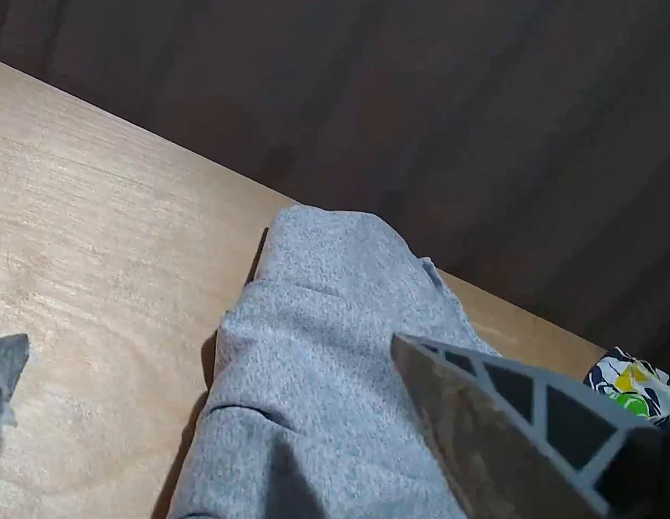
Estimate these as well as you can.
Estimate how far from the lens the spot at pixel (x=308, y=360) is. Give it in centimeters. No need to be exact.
Looks like 22cm.
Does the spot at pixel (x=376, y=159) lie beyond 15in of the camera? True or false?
True.
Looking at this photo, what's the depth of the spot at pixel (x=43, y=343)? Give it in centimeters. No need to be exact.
Depth: 18cm.
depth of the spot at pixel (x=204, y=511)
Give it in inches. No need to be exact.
That's 6in.
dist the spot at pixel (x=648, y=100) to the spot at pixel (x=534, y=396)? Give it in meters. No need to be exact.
I'd say 0.99m.
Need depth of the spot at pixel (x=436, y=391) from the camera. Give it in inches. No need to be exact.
Estimated at 4in.
